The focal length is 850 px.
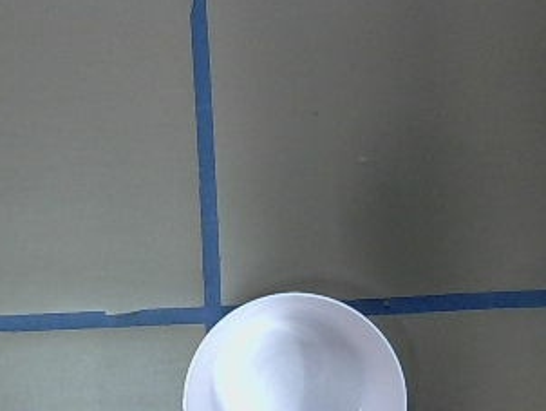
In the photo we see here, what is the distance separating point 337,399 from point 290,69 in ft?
0.62

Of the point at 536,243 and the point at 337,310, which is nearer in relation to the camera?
the point at 337,310

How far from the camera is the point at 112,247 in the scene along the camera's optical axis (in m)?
0.48

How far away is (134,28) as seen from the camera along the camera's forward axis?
0.48 metres

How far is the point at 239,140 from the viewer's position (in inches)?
19.10

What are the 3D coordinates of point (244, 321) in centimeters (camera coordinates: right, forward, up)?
(-1.5, 46.3, -6.4)

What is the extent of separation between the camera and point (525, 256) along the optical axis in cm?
48.6

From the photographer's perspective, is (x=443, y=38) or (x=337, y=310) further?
(x=443, y=38)

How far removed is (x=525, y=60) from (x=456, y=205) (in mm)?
89

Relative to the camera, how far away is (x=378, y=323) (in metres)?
0.48

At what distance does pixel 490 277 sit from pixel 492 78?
112 mm

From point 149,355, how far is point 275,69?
0.18 metres

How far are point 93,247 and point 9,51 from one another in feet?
0.40

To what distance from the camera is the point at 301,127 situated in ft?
1.59

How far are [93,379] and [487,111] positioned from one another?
10.66 inches

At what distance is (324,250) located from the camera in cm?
48.4

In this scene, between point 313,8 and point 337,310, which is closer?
point 337,310

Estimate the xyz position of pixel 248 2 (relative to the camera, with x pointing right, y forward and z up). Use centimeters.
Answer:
(-1.4, 48.6, 11.4)

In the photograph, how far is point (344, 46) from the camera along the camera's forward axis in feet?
1.60

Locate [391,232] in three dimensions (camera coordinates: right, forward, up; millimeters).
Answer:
(67, 485, -16)

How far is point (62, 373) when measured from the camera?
47.8cm
